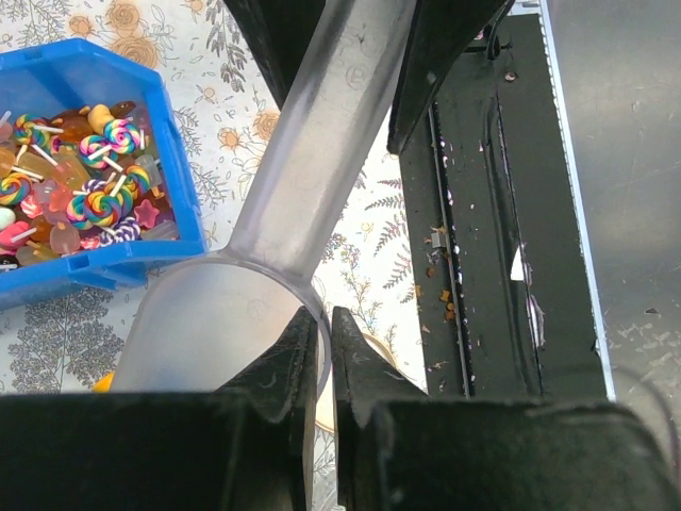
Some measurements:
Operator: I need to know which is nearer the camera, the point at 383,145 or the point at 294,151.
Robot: point at 294,151
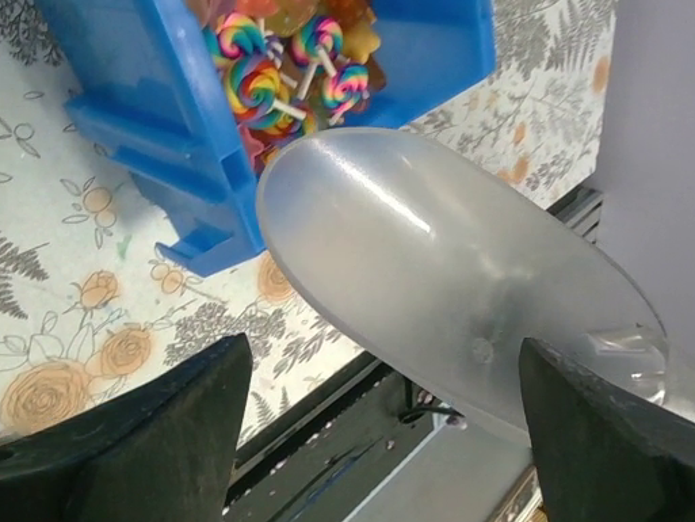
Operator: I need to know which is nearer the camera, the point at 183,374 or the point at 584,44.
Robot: point at 183,374
